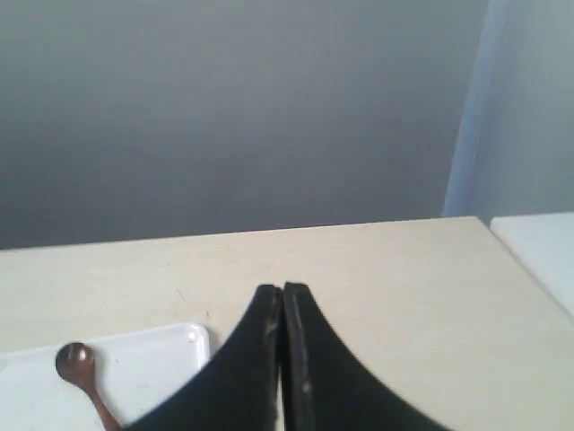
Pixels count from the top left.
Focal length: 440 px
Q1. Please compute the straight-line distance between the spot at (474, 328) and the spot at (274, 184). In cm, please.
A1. Straight line: 54.3 cm.

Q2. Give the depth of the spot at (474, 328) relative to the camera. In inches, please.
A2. The camera is 20.3 in from the spot at (474, 328).

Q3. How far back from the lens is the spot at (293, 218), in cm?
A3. Around 101.8 cm.

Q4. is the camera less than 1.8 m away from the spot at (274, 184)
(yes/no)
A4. yes

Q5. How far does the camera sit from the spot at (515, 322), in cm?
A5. 51.8 cm from the camera.

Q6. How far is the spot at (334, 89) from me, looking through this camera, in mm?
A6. About 884 mm.

